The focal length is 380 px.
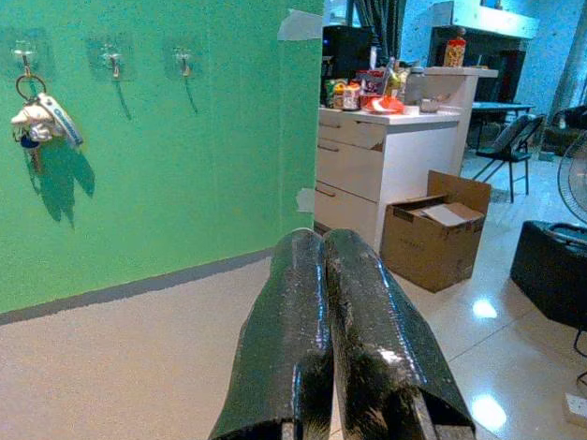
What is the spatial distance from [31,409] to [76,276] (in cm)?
20.3

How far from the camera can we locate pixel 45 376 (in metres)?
0.508

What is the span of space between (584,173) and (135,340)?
1.414m

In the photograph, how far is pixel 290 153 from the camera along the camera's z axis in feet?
1.944

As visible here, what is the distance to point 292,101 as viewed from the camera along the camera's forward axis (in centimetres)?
56.7

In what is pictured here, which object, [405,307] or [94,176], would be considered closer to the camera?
[405,307]

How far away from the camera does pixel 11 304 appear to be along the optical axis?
45.4 cm

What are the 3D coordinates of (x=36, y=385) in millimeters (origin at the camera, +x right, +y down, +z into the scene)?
(-344, 222, 506)

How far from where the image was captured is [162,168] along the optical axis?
495 mm

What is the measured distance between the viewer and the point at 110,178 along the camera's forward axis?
0.465 metres

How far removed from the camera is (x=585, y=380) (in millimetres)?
1081

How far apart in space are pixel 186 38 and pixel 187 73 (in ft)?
0.133

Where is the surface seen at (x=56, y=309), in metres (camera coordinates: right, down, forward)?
(-0.305, 0.115, 0.485)

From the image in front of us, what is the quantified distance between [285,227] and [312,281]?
1.844 feet

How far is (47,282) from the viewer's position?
0.466 meters

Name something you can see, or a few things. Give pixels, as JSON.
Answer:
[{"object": "white cabinet", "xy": [367, 150]}]

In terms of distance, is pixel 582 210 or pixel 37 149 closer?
pixel 37 149
